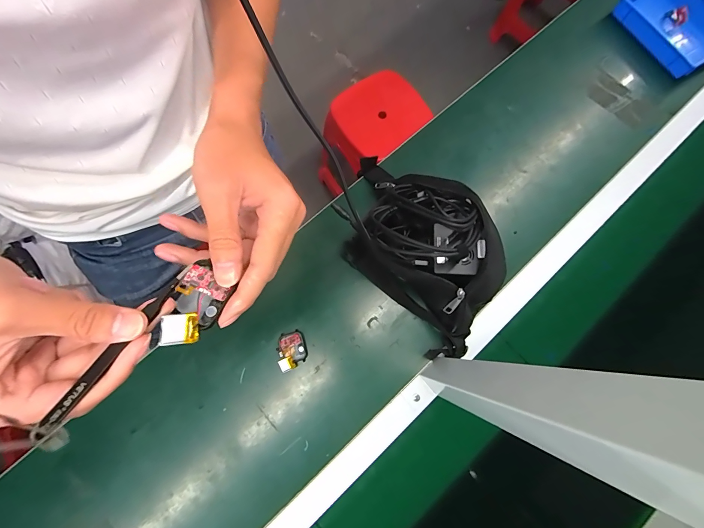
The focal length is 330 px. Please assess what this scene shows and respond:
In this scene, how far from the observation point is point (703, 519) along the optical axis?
0.382ft

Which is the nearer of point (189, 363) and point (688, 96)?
point (189, 363)

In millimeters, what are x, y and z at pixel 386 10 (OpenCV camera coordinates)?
(161, -1203, 1575)

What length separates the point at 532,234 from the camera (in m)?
0.56

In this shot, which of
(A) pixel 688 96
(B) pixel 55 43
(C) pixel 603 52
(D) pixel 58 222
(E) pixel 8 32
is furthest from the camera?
(C) pixel 603 52

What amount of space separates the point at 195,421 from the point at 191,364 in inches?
3.12

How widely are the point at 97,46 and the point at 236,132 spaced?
116 millimetres

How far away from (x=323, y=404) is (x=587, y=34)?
0.85 meters

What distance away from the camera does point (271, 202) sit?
8.69 inches

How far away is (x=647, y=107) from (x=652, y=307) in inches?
42.17

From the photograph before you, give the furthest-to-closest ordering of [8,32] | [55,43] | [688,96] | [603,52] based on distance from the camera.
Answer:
[603,52] > [688,96] > [55,43] > [8,32]

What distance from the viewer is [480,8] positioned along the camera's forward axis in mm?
1496

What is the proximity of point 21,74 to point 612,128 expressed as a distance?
0.79 m

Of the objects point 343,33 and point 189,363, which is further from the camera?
point 343,33

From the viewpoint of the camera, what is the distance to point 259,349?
1.661ft

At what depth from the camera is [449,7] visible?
154.7 cm

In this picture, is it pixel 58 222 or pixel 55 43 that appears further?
pixel 58 222

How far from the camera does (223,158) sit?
0.719 feet

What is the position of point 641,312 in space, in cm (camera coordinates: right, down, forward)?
(118.5, 19.7, 136.1)

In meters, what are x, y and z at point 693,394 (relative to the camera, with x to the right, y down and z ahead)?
(0.132, 0.050, 0.128)

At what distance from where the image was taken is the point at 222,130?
226mm

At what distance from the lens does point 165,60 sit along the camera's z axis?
283mm

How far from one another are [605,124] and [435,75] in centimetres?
106.6
